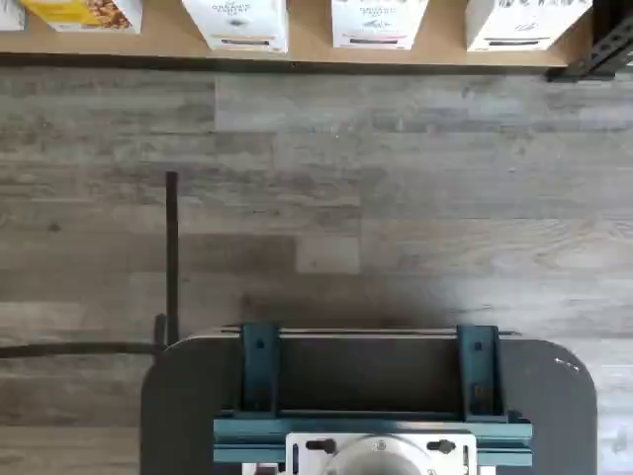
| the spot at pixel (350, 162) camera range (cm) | 98.9 |
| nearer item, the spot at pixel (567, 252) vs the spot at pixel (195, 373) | spot at pixel (195, 373) |
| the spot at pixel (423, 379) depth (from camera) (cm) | 65.8 |
